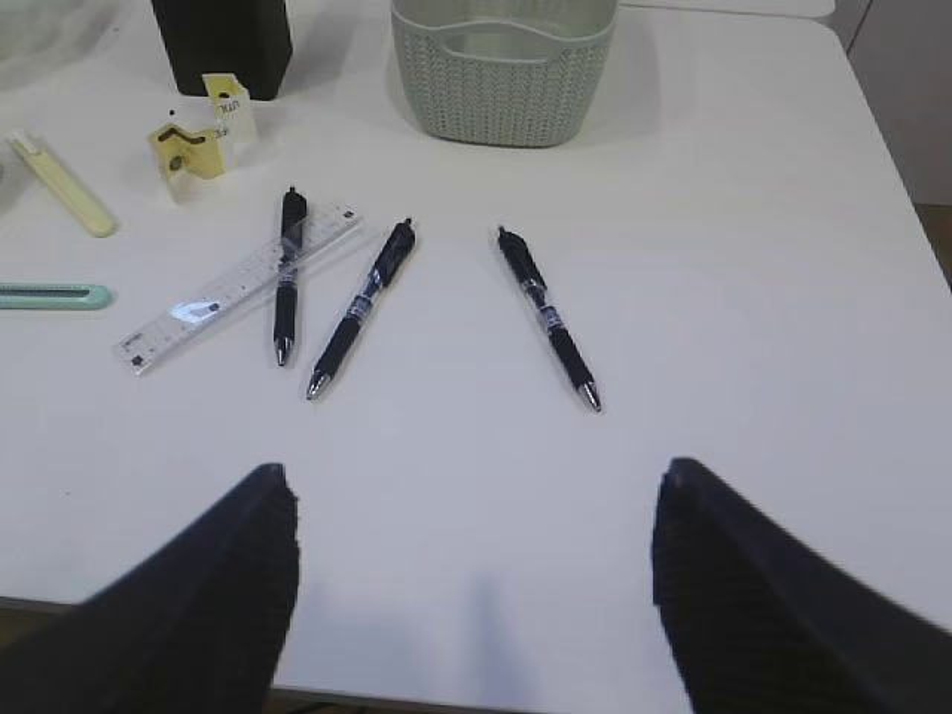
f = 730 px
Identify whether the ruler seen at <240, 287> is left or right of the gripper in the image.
From what I can see, left.
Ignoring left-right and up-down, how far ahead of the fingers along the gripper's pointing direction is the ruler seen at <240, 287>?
It's 30.8 centimetres.
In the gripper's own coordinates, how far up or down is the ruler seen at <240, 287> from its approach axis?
It's 8.4 centimetres down in the gripper's frame.
